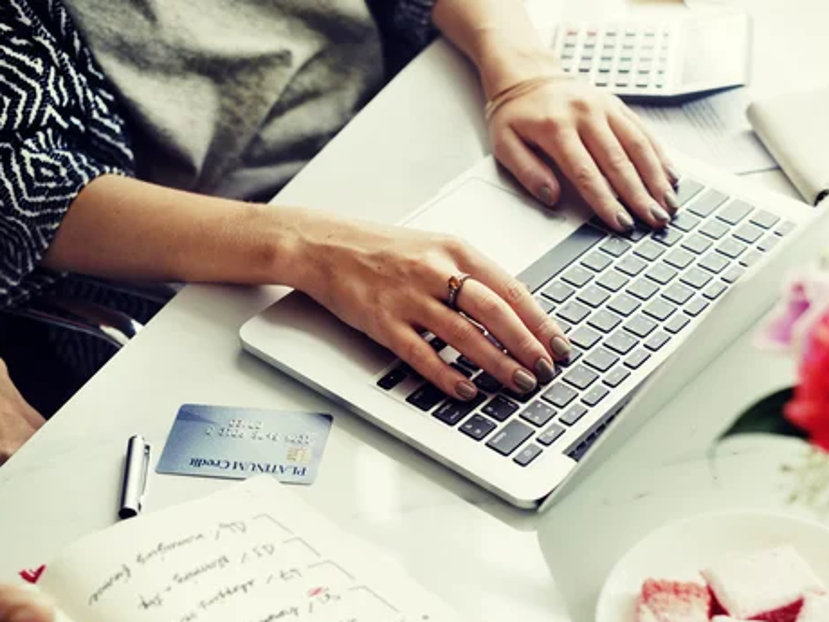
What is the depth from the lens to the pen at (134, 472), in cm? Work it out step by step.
Edges: (140, 435), (129, 518)
Physical span across the view ≈ 5.6 cm
Apparent span = √((140 − 129)² + (518 − 435)²) = 84 px
Focal length ≈ 1070 px
Depth = focal length × physical span / apparent span = 1070 × 5.6 / 84 = 71.3 cm
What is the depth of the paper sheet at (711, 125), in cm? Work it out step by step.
Edges: (629, 103), (775, 168)
Physical span across the view ≈ 15.1 cm
Apparent span = √((775 − 629)² + (168 − 103)²) = 160 px
Depth = focal length × physical span / apparent span = 1070 × 15.1 / 160 = 101.0 cm
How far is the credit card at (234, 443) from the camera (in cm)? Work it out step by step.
Edges: (166, 438), (324, 450)
Physical span across the view ≈ 11.1 cm
Apparent span = √((324 − 166)² + (450 − 438)²) = 158 px
Depth = focal length × physical span / apparent span = 1070 × 11.1 / 158 = 75.2 cm
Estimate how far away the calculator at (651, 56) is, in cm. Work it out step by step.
Edges: (560, 63), (750, 50)
Physical span across the view ≈ 19.2 cm
Apparent span = √((750 − 560)² + (63 − 50)²) = 190 px
Depth = focal length × physical span / apparent span = 1070 × 19.2 / 190 = 108.1 cm
